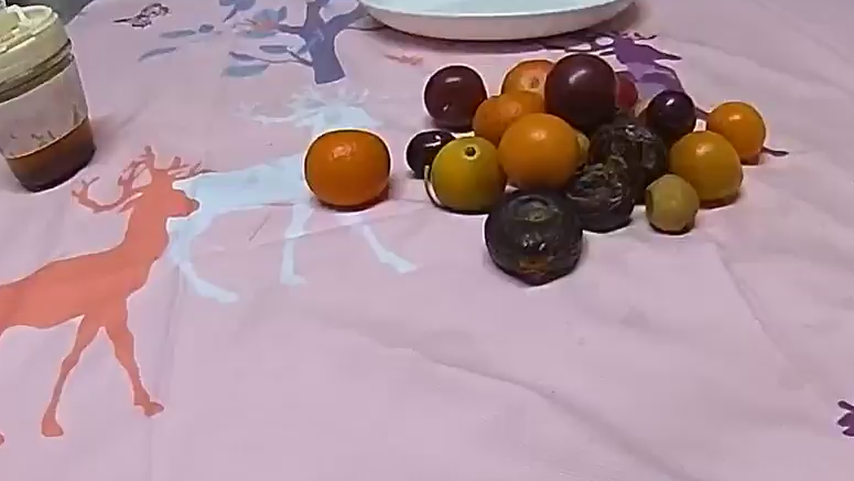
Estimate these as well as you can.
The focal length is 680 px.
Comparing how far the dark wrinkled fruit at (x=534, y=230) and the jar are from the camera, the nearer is the dark wrinkled fruit.
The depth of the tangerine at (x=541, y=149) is twelve inches.
